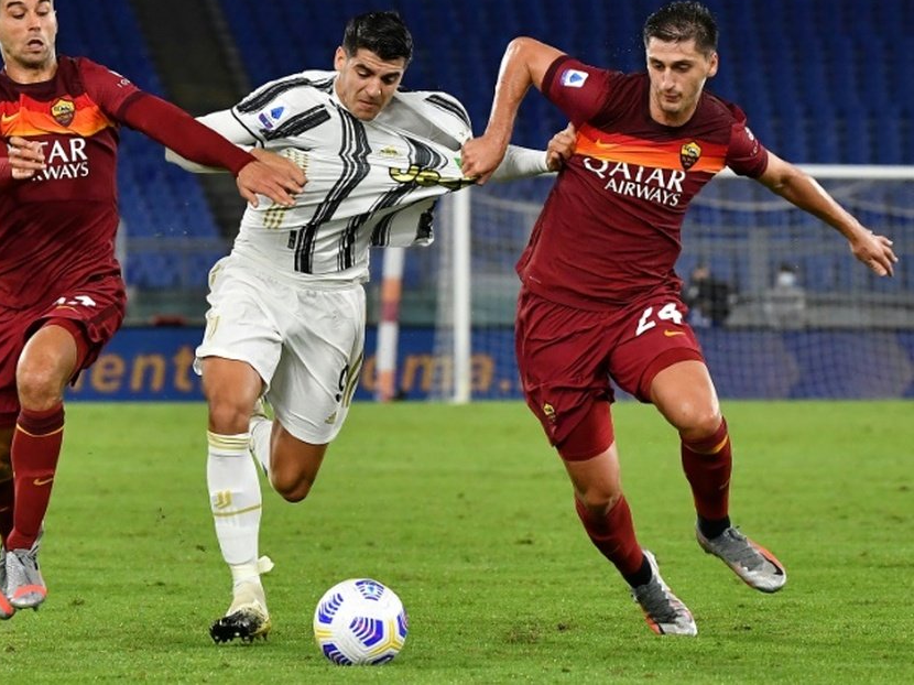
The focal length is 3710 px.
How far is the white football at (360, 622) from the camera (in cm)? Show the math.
Edges: (313, 622), (408, 622)
Physical size ≈ 30.0 cm
Size in the image = 408 − 313 = 95 px
Distance = focal length × physical size / size in the image = 3710 × 30.0 / 95 = 1171.6 cm
